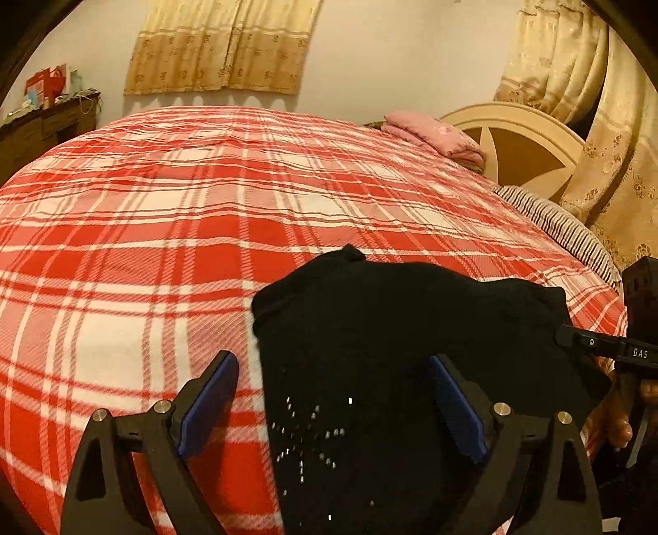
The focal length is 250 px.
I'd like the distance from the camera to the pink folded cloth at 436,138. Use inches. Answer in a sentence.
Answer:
In camera coordinates, the pink folded cloth at 436,138 has a depth of 39.7 inches.
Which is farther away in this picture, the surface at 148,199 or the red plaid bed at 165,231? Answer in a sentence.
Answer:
In terms of distance to the camera, between the surface at 148,199 and the red plaid bed at 165,231 the larger belongs to the surface at 148,199.
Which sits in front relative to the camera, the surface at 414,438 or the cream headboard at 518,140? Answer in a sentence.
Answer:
For the surface at 414,438 versus the cream headboard at 518,140, closer to the camera is the surface at 414,438.
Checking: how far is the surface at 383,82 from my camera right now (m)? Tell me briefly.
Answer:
The depth of the surface at 383,82 is 1.671 meters.
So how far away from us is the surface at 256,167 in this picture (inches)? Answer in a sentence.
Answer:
In this image, the depth of the surface at 256,167 is roughly 11.3 inches.
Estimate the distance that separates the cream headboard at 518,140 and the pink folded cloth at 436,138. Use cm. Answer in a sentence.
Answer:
The distance separating the cream headboard at 518,140 and the pink folded cloth at 436,138 is roughly 49.1 centimeters.
